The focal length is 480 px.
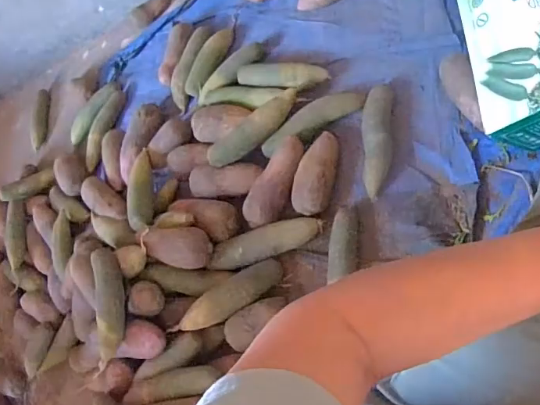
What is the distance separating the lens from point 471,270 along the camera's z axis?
0.280 m

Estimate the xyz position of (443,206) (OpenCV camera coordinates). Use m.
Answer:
(0.290, 0.005, 0.774)

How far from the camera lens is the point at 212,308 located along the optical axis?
0.817m

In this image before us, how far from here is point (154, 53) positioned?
1170 mm

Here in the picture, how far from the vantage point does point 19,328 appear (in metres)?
1.023

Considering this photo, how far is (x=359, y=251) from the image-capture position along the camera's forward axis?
80.6 centimetres

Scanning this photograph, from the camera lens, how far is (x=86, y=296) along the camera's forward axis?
2.725 feet

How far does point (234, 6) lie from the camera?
111.6cm

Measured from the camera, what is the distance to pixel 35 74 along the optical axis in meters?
1.322

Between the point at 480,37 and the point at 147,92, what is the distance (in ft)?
2.504

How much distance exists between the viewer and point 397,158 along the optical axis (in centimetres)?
83.8

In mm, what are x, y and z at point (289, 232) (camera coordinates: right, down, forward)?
(34, 51, 837)

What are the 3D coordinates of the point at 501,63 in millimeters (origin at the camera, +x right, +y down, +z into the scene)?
(343, -223, 658)
